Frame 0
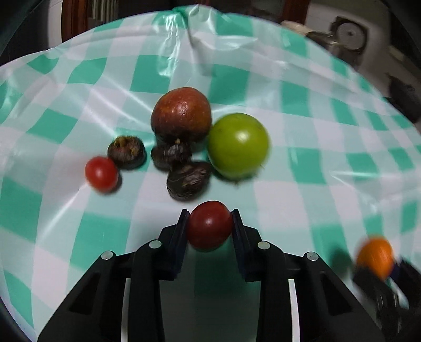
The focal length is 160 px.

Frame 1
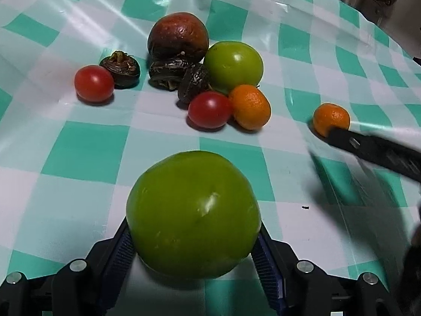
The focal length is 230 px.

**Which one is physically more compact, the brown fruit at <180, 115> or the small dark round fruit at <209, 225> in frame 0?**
The small dark round fruit.

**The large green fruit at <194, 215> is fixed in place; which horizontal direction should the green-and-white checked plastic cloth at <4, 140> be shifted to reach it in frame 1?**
Right.

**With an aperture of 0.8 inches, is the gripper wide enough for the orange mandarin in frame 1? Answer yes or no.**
No.

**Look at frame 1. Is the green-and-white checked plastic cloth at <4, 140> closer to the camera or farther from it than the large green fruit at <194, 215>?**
Farther.

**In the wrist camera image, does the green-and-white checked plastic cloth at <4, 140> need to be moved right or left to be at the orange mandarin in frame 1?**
Right.

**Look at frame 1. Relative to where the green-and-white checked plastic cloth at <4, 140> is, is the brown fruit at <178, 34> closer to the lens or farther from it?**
Farther.

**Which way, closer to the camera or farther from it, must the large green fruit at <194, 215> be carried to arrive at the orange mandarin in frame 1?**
Farther.

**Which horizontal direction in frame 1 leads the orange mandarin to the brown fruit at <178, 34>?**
Left.

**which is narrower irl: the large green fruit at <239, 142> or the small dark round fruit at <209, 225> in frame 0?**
The small dark round fruit.

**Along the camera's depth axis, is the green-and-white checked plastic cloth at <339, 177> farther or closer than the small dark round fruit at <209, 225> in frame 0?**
Farther.

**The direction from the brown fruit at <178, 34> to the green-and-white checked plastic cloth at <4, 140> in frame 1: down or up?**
Down.

